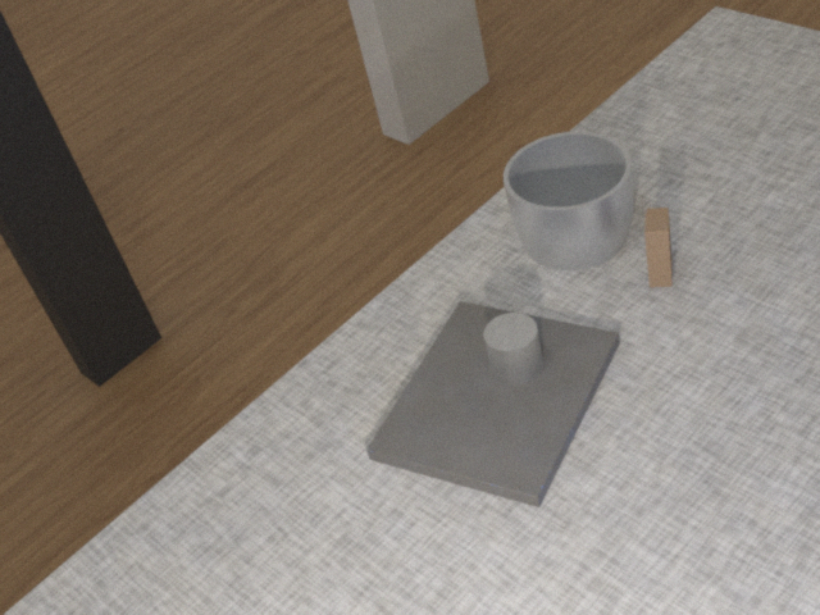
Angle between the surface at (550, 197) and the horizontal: 79 degrees
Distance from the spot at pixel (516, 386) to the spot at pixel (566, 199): 265 millimeters
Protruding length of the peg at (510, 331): 43 millimeters
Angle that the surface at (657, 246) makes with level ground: 90 degrees
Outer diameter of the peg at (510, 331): 46 millimeters
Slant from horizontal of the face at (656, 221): 0 degrees
